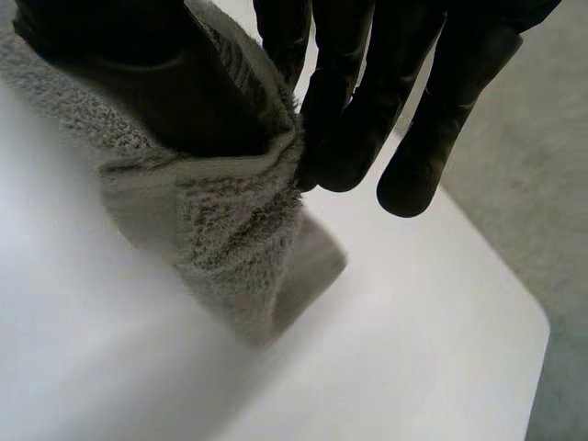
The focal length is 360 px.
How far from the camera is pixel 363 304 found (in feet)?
1.336

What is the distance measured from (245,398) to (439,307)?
1.012ft

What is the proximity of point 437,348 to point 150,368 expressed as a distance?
33.5 cm

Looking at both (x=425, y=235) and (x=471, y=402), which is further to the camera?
(x=425, y=235)

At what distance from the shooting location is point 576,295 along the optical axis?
2.063ft

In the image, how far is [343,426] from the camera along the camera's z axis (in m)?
0.317

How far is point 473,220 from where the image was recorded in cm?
70.6

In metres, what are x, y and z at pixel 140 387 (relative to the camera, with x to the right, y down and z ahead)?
(-0.108, 0.122, 0.257)

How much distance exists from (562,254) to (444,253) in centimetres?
23.3

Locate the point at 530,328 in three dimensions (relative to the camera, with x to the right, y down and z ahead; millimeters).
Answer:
(403, 187, 603)

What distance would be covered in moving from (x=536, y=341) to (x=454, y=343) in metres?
0.237

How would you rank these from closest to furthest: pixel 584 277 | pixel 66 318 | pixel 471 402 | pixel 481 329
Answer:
pixel 66 318 → pixel 471 402 → pixel 481 329 → pixel 584 277

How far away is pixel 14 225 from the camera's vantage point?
26.8cm

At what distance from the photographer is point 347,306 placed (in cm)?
39.3

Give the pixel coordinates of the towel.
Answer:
[221, 231]

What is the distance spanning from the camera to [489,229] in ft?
2.272

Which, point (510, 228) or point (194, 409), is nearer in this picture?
point (194, 409)

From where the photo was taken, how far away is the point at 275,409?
29.6cm
